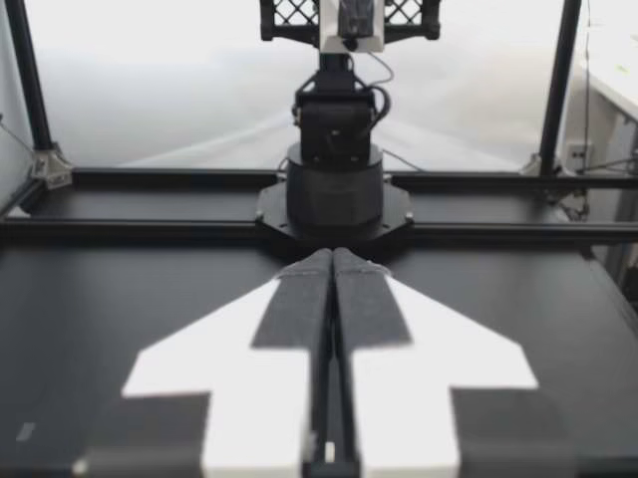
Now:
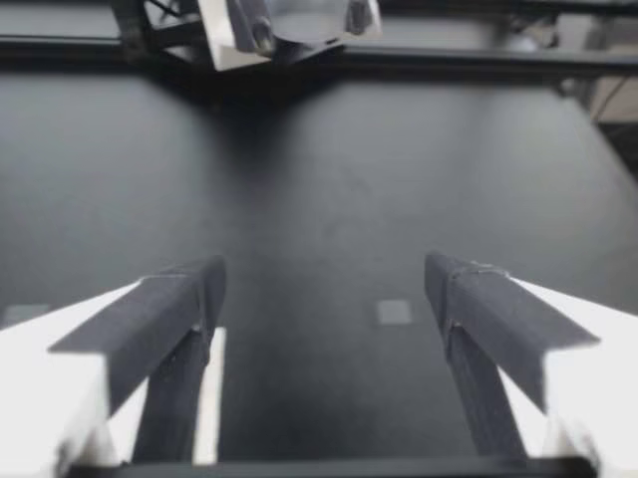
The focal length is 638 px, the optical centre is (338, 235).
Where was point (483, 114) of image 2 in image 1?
[526, 275]
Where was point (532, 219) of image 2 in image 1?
[566, 360]
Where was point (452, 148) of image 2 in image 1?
[501, 303]
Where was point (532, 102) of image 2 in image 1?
[565, 264]
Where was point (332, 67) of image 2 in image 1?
[404, 238]
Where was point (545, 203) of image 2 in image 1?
[576, 347]
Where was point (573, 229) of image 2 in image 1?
[599, 368]
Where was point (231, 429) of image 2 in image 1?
out of view
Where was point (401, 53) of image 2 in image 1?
[458, 227]
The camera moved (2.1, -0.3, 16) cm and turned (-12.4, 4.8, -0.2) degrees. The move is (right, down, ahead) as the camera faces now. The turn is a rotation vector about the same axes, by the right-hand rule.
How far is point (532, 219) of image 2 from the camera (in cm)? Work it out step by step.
In image 1: (566, 360)
Lens distortion: small
Corrected for the turn = (566, 360) rotated by (12.4, -4.8, 0.2) degrees = (503, 220)
Disparity in x = 503 - 532 = -29 px
Pixels from centre = 503 - 338 = 165 px
Depth = (focal length · move right - pixels from centre · move ahead) / disparity = (638 · 2.1 - 165 · 16) / (-29) = (1339.8 - 2640) / (-29) = -1300.2 / (-29) = 44.8 cm
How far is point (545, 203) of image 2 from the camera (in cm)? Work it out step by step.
In image 1: (576, 347)
Lens distortion: small
Corrected for the turn = (576, 347) rotated by (12.4, -4.8, 0.2) degrees = (514, 207)
Disparity in x = 514 - 545 = -31 px
Pixels from centre = 514 - 338 = 176 px
Depth = (focal length · move right - pixels from centre · move ahead) / disparity = (638 · 2.1 - 176 · 16) / (-31) = (1339.8 - 2816) / (-31) = -1476.2 / (-31) = 47.6 cm
